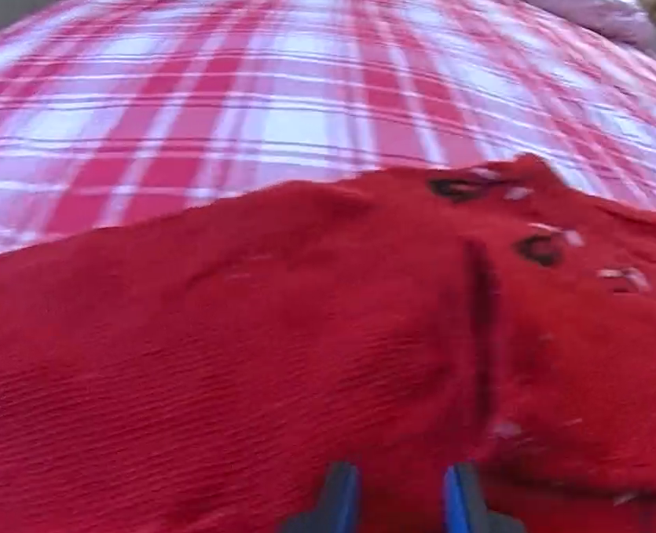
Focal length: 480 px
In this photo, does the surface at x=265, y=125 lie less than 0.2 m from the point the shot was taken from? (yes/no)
no
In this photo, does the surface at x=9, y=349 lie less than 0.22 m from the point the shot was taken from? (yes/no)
yes
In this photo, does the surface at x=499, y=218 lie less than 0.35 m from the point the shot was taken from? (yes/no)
yes
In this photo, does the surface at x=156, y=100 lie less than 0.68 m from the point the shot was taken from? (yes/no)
yes
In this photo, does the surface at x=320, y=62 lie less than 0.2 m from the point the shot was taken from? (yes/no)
no
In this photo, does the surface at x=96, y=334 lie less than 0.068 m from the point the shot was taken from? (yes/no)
no
